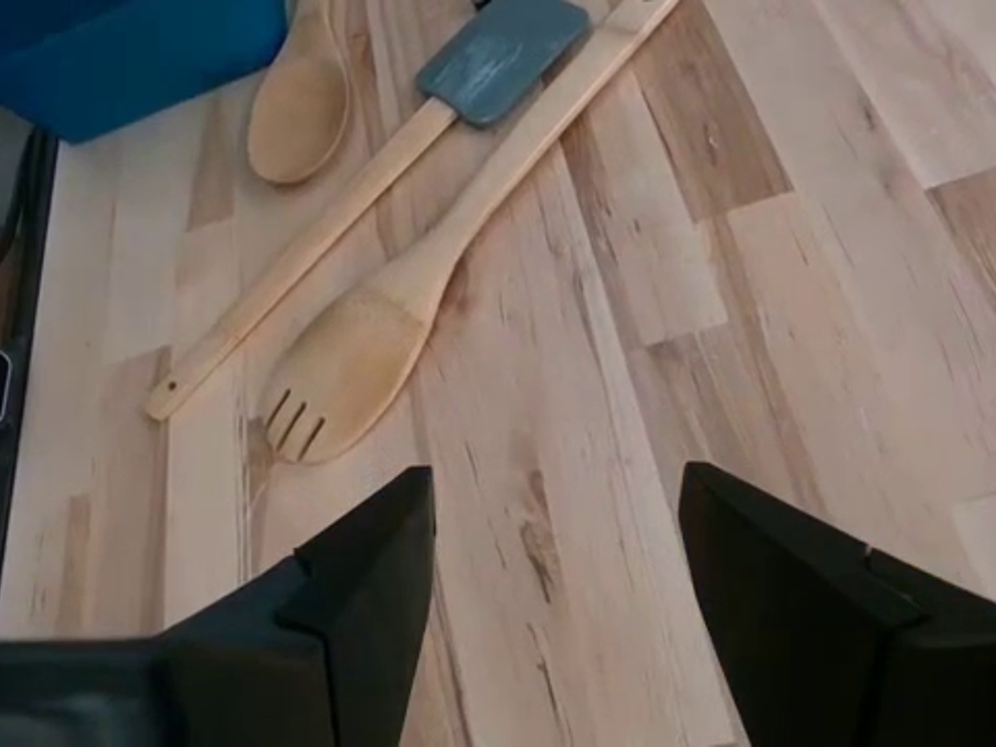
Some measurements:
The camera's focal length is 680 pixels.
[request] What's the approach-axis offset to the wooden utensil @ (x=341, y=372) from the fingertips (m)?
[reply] Approximately 0.186 m.
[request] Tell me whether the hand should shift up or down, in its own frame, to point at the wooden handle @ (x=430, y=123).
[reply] For pointing at the wooden handle @ (x=430, y=123), the required vertical shift in the end effector's frame is up.
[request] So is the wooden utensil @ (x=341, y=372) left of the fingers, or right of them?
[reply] That's left.
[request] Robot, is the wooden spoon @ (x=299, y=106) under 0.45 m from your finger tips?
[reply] yes
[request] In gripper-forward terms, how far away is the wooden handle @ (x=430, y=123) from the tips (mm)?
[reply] Around 275 mm to go.
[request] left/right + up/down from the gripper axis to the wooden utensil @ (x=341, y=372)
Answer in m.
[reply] It's 0.085 m to the left and 0.051 m down in the gripper's frame.
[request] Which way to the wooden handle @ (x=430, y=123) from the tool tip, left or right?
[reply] Left, as far as I can tell.
